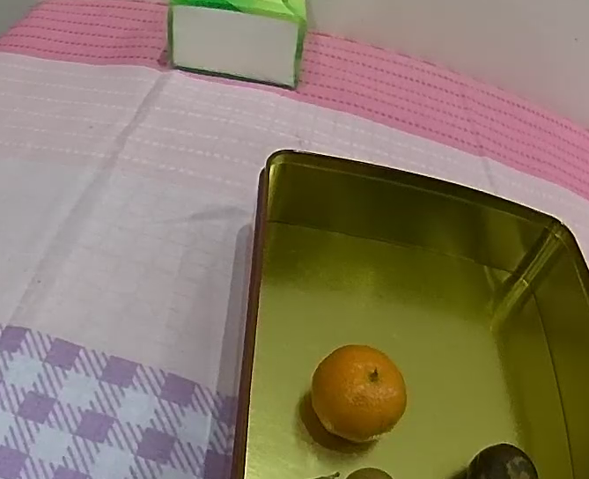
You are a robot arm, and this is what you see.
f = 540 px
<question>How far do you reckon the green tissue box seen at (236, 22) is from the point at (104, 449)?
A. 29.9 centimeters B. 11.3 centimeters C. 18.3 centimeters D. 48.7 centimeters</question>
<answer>A.</answer>
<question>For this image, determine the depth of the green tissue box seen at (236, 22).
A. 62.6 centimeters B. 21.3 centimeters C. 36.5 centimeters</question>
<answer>C.</answer>
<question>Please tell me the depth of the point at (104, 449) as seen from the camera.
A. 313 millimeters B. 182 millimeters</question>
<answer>B.</answer>
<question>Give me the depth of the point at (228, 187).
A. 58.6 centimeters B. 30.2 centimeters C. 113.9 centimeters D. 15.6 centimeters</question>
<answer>B.</answer>
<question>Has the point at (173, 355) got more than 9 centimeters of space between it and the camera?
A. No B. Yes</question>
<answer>B.</answer>
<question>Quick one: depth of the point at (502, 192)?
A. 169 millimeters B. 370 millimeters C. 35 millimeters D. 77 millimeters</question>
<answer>B.</answer>
